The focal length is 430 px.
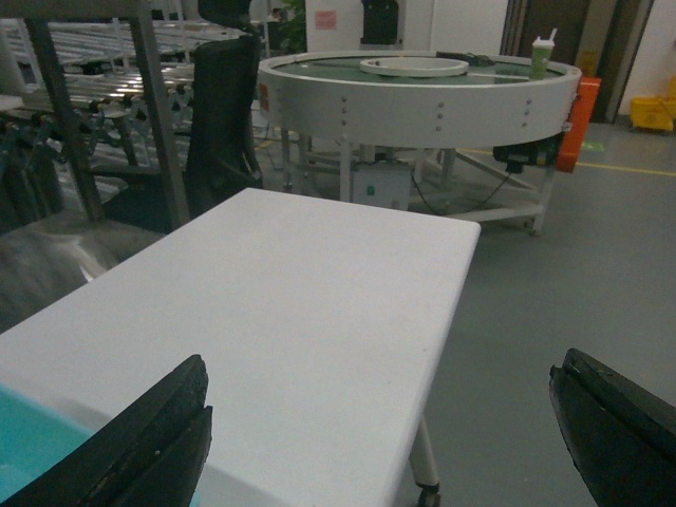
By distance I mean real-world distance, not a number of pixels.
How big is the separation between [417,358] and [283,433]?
165 millimetres

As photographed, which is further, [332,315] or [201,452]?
[332,315]

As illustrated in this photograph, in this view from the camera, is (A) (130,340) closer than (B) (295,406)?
No

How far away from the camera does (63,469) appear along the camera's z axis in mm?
66

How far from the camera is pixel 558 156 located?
2.04 metres

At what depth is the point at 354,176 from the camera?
1864mm

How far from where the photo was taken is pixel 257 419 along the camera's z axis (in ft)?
1.29

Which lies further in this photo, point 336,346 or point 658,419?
point 336,346

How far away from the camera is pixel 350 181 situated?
187.2 centimetres

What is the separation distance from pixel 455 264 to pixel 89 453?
0.61m

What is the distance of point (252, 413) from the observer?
398 mm

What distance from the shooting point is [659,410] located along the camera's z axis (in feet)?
0.25

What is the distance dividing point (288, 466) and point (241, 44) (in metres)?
1.28

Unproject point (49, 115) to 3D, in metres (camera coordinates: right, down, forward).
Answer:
(-1.026, -0.510, 1.455)

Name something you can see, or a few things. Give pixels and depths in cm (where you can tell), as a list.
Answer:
- blue box (37,449)
- white table (307,306): 54.9 cm

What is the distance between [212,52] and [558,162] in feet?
5.37

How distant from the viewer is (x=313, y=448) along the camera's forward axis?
1.202ft

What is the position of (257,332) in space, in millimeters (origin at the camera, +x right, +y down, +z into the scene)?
(-108, 81, 505)
